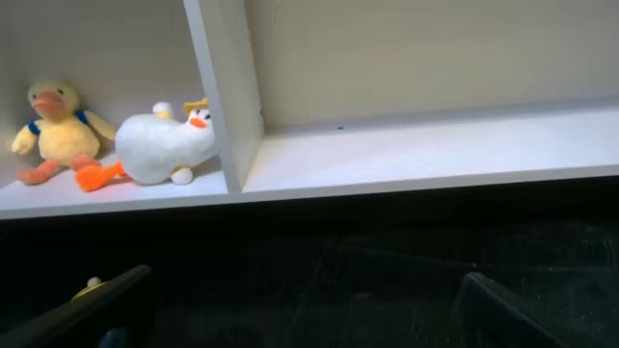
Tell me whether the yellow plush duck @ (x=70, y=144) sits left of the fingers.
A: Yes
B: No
A
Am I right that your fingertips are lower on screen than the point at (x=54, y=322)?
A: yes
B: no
B
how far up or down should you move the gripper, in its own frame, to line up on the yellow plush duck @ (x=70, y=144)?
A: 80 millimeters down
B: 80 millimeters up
A
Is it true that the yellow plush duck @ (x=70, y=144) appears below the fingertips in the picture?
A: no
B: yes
A
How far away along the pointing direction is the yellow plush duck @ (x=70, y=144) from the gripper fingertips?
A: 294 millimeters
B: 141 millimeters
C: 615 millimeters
A
